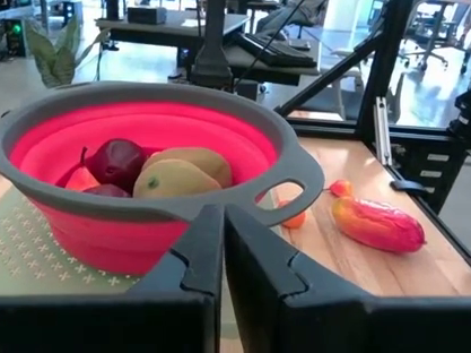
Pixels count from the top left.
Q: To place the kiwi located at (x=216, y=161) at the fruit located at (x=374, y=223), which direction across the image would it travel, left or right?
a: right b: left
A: a
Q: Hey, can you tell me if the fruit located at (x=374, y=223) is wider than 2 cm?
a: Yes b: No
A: a
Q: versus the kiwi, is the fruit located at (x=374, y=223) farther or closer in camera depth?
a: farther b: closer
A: a
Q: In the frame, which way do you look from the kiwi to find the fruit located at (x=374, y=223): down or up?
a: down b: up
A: a
